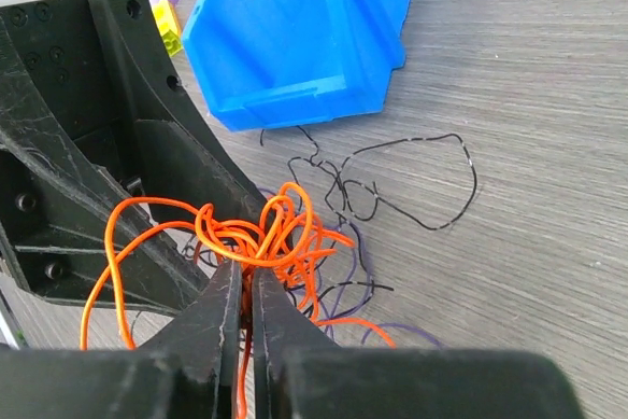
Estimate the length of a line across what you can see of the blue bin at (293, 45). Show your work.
Real span ≈ 17.7 cm
Edges: (185, 46), (402, 46)
Span in the image = 402 - 185 = 217 px
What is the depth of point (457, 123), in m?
0.33
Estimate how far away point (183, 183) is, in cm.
18.7
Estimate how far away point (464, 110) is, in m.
0.33
